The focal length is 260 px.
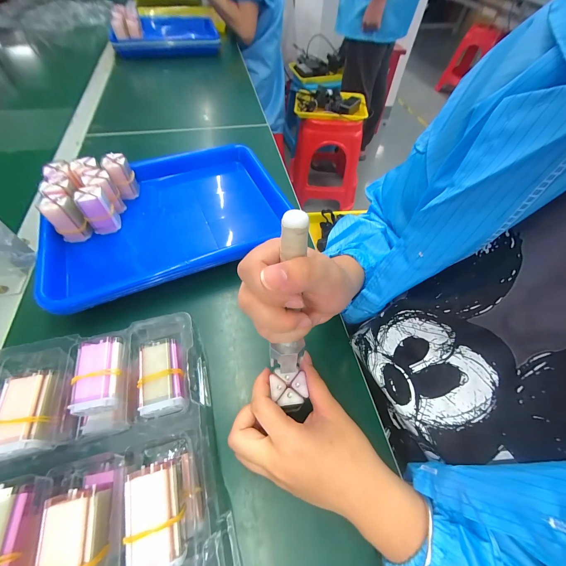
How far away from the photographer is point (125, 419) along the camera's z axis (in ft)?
0.78

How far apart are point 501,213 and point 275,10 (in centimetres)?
121.0

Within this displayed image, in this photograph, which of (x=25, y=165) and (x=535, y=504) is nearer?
(x=535, y=504)

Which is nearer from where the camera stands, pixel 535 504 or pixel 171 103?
pixel 535 504

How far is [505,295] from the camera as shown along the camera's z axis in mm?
151

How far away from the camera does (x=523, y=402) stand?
0.15 m

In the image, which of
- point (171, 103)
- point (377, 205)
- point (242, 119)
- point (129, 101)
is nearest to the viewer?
point (377, 205)

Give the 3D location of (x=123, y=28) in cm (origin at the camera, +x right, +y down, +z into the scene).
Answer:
(-45.4, -72.3, 74.4)

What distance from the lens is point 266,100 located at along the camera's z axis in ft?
3.75

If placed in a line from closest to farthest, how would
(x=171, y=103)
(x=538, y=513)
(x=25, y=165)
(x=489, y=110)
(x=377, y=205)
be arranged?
(x=538, y=513), (x=489, y=110), (x=377, y=205), (x=25, y=165), (x=171, y=103)

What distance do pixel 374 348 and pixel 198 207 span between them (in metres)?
0.34

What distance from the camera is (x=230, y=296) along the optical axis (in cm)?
35.2

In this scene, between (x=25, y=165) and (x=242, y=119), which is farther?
(x=242, y=119)

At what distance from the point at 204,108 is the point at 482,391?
4.165 feet

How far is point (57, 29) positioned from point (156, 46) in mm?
482

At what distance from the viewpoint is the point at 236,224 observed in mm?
404

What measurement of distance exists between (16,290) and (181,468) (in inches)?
12.77

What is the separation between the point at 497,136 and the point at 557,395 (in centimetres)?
14.5

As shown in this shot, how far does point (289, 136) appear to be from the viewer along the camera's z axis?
1656mm

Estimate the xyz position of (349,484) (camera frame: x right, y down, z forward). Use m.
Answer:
(0.051, 0.156, 0.203)

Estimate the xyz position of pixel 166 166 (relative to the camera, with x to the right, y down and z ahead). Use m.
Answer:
(-0.197, -0.197, 0.444)

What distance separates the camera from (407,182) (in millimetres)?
276

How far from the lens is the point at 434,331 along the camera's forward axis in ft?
0.64
